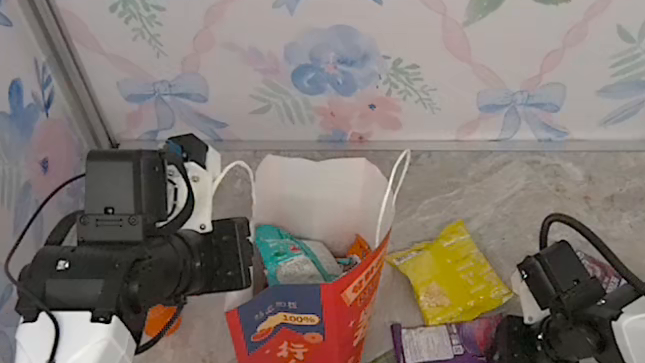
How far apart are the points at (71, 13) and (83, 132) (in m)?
0.208
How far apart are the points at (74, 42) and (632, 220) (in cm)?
87.8
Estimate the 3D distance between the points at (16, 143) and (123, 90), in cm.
21.3
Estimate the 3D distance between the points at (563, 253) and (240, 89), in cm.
63.6
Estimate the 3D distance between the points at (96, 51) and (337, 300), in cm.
63.7
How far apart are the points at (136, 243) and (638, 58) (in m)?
0.842
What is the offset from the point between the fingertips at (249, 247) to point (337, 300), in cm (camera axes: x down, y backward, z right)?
5.4, 1.5, 9.3
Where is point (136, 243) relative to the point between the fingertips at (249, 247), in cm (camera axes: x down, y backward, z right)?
-1.0, 21.4, -3.7
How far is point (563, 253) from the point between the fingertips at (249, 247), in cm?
33.0
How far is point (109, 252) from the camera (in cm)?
52.2
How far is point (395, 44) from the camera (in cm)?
112.4
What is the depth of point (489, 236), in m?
1.118
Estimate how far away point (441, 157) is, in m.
1.218
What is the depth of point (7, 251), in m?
0.555
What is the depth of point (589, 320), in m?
0.728
